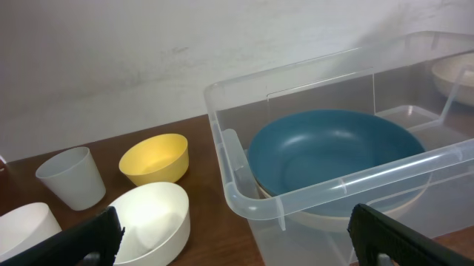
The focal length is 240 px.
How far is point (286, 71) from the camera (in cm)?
38.3
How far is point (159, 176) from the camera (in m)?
0.37
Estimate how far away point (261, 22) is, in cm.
55.0
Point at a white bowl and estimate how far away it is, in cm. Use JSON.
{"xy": [152, 207], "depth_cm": 33.9}
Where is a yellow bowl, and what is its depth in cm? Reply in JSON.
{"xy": [155, 161], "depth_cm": 44.7}
